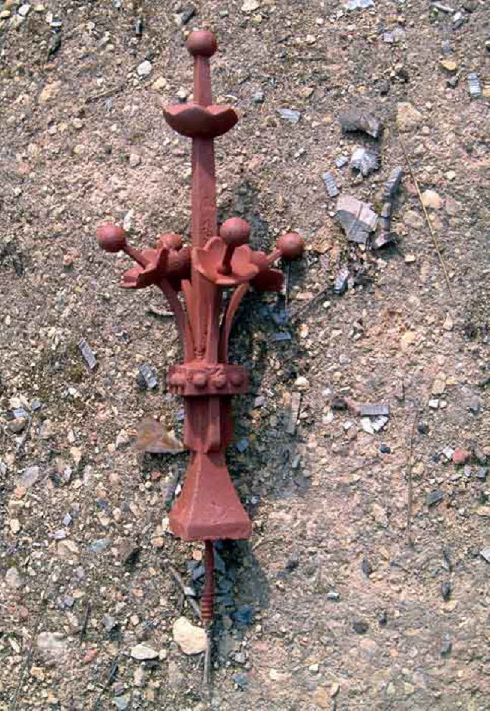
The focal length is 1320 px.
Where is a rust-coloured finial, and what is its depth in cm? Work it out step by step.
Position in the image: (202, 317)
Edge pixels: (202, 30), (211, 617)
Apparent size = sqrt((211 - 202)**2 + (617 - 30)**2) = 587 px
True size ~ 48.4 cm
Depth = focal length * true size / apparent size = 1320 * 48.4 / 587 = 108.8 cm
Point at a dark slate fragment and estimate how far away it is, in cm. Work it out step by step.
Position in the image: (356, 218)
Edge pixels: (341, 194), (367, 240)
Apparent size = sqrt((367 - 341)**2 + (240 - 194)**2) = 53 px
True size ~ 4.6 cm
Depth = focal length * true size / apparent size = 1320 * 4.6 / 53 = 114.6 cm
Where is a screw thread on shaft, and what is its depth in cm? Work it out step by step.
Position in the image: (208, 584)
Edge pixels: (206, 626), (209, 540)
Apparent size = sqrt((209 - 206)**2 + (626 - 540)**2) = 86 px
True size ~ 7.1 cm
Depth = focal length * true size / apparent size = 1320 * 7.1 / 86 = 109.0 cm
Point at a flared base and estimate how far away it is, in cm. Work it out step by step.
Position in the image: (208, 502)
Edge pixels: (202, 452), (213, 540)
Apparent size = sqrt((213 - 202)**2 + (540 - 452)**2) = 89 px
True size ~ 7.2 cm
Depth = focal length * true size / apparent size = 1320 * 7.2 / 89 = 106.8 cm
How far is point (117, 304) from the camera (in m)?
1.18
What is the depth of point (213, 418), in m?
1.08
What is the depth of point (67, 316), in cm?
118.7
